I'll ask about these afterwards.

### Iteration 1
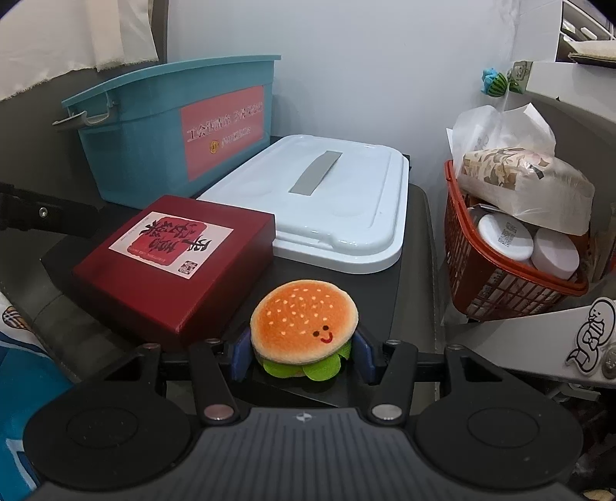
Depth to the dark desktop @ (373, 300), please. 0.194 m.

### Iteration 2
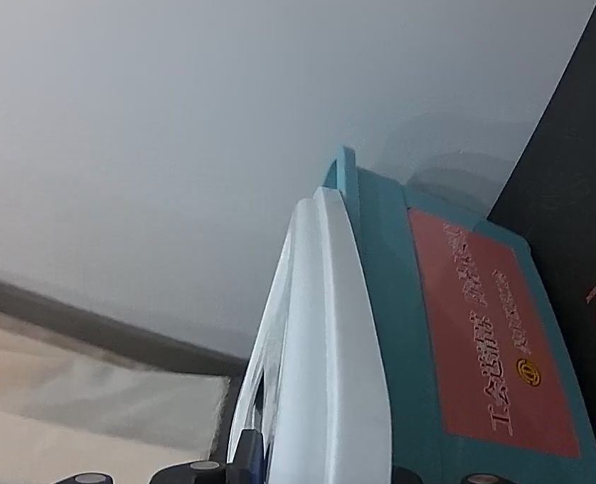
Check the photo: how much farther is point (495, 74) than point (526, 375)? 0.128 m.
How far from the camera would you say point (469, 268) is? 0.291 m.
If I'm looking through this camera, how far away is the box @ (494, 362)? 0.235 m.
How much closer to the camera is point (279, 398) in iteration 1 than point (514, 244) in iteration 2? 0.193 m.
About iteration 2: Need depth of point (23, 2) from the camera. 0.345 m.

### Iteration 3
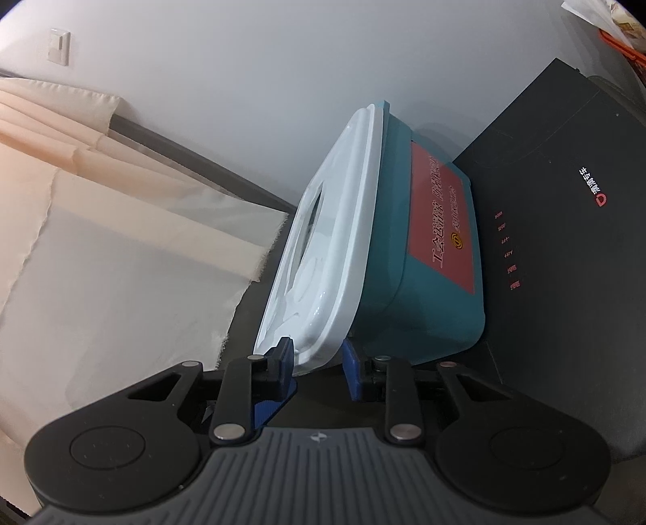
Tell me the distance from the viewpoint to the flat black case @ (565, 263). 0.176 m.
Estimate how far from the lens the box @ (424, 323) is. 0.216 m.
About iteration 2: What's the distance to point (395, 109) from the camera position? 0.392 m.
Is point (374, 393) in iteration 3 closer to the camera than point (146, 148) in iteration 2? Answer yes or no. Yes.
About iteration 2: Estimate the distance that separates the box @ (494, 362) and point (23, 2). 0.409 m.
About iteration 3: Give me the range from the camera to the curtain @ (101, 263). 0.323 m.
